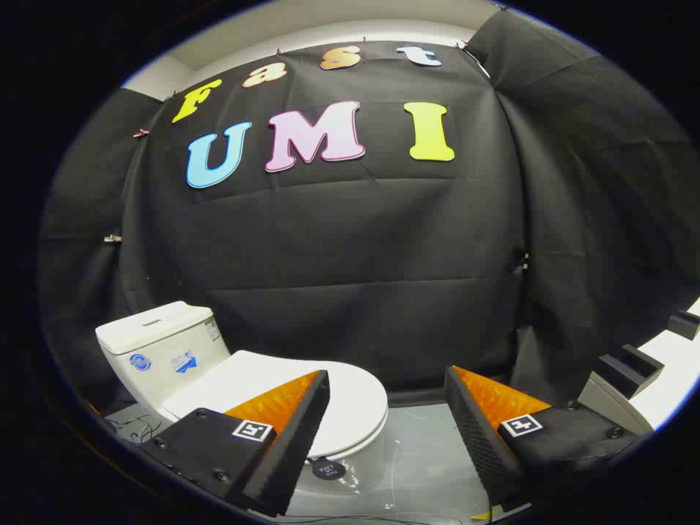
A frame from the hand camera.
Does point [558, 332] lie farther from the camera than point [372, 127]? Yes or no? no
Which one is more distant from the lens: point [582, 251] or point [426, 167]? point [426, 167]
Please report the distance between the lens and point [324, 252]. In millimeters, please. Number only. 810
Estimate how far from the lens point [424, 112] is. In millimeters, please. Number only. 735
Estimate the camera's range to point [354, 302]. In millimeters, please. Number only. 818
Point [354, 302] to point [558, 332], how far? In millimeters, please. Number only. 742
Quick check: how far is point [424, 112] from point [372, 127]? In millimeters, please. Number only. 230
